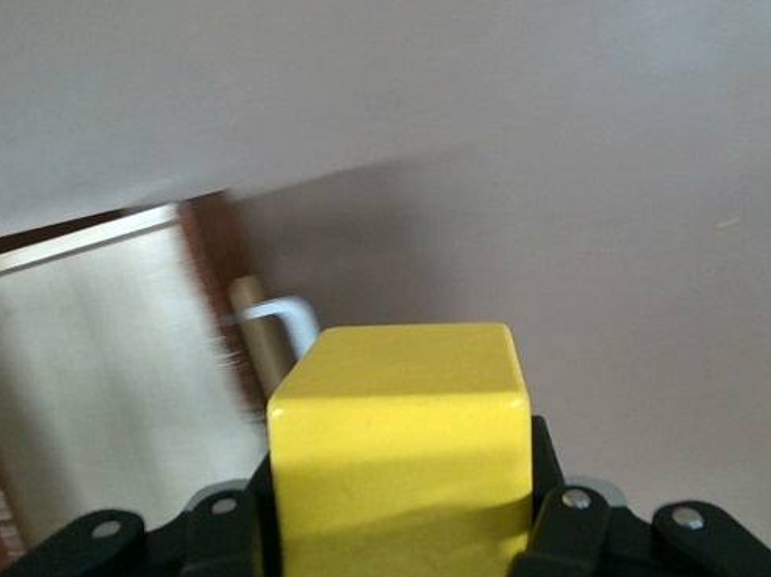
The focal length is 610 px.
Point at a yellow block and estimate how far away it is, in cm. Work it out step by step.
Pixel: (401, 424)
Opposite edges: (271, 460), (530, 460)
Apparent size = 530 − 271 = 259 px
Physical size ≈ 5.1 cm
Depth = focal length × physical size / apparent size = 610 × 5.1 / 259 = 12.0 cm
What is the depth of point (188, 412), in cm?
42.5
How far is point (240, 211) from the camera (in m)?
0.525
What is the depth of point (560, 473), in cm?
12.8
